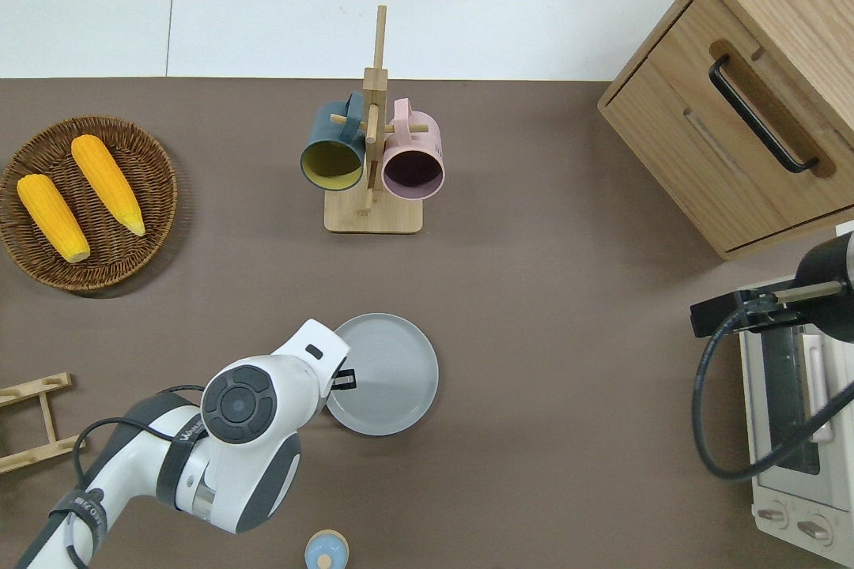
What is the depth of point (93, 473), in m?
0.498
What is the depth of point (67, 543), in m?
0.441
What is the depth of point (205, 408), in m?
0.498
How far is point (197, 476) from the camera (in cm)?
52.3
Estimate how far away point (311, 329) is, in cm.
65.2
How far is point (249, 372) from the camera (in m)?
0.507
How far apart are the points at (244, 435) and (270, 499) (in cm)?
8.4
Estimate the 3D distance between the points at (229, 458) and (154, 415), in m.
0.104
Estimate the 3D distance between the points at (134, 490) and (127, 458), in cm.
3.7
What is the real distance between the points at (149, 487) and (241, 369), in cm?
15.6
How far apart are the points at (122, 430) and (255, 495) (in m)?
0.146
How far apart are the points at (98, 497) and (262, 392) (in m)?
0.167
